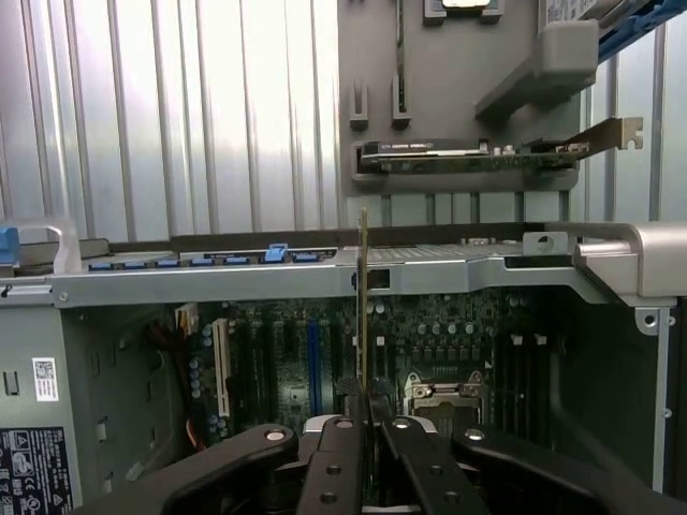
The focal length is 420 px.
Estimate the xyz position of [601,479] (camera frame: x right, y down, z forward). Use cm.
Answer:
(5.1, 4.2, 8.2)

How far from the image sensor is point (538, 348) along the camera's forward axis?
1.208ft

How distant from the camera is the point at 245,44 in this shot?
0.376 metres

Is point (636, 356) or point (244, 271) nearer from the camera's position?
point (244, 271)

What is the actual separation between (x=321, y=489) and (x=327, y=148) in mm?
337

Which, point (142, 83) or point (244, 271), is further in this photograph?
point (142, 83)

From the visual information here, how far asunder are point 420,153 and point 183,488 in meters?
0.265

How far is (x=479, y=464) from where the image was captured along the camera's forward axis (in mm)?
96

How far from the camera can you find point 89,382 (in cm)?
25.7

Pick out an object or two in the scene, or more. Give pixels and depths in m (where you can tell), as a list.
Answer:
- motherboard (429, 334): 0.374 m
- ram (363, 291)

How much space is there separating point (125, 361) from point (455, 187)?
0.984 ft

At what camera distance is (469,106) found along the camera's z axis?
36.3 centimetres

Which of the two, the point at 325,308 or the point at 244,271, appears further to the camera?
the point at 325,308

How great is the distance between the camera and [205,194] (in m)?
0.389

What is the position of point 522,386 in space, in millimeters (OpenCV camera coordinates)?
(160, 110, 373)

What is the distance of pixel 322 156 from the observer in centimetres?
38.2

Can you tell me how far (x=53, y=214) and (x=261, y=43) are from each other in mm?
253

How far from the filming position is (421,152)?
0.982ft
